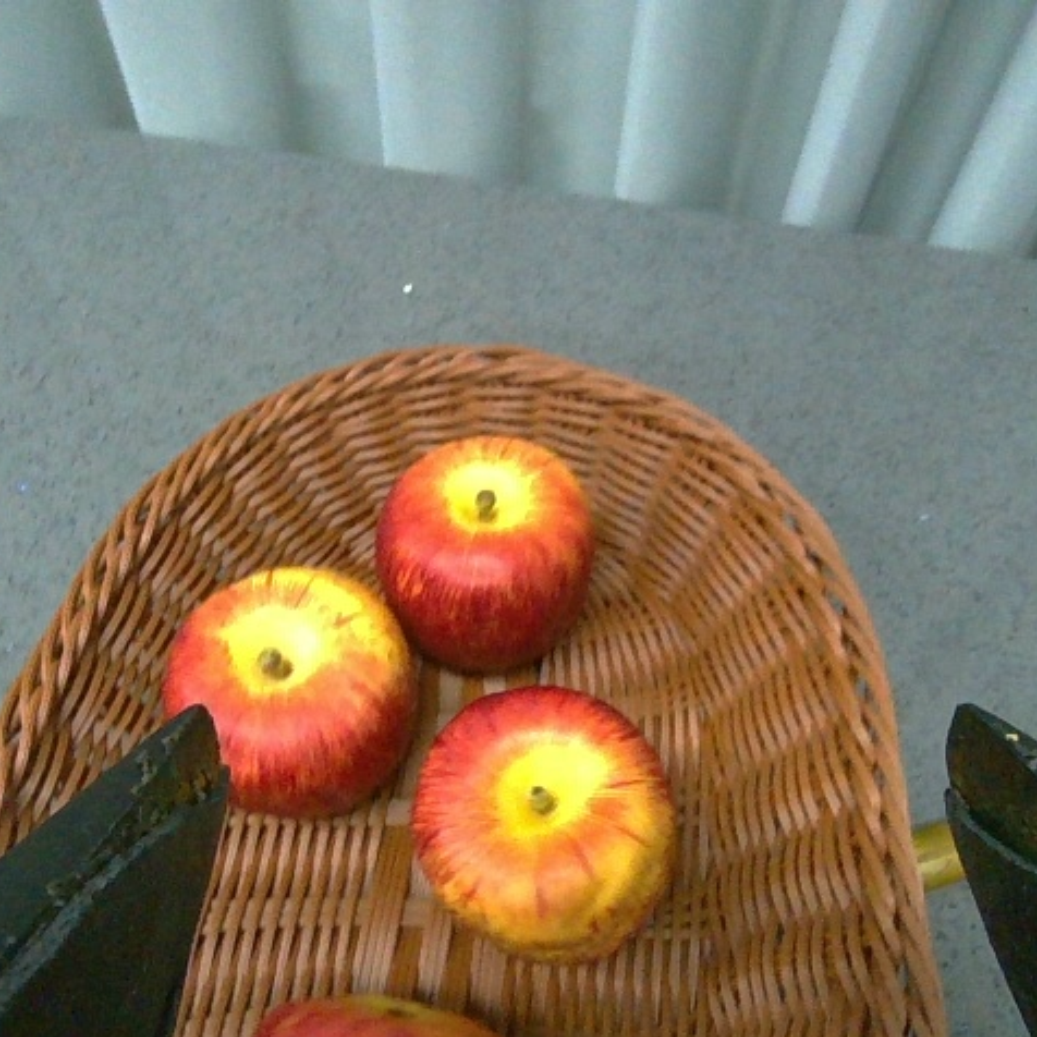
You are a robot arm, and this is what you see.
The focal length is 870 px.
Prompt: teleop here, will the apple at x=545, y=844 fit between the pads at 0.1m open? Answer yes or no.
Response: Yes

Prompt: How far from the camera would you say the wicker basket is?
Response: The wicker basket is at a depth of 0.290m.

Prompt: What depth would a depth sensor at the camera report for the apple at x=545, y=844?
Response: The apple at x=545, y=844 appears at a camera distance of 0.206m.

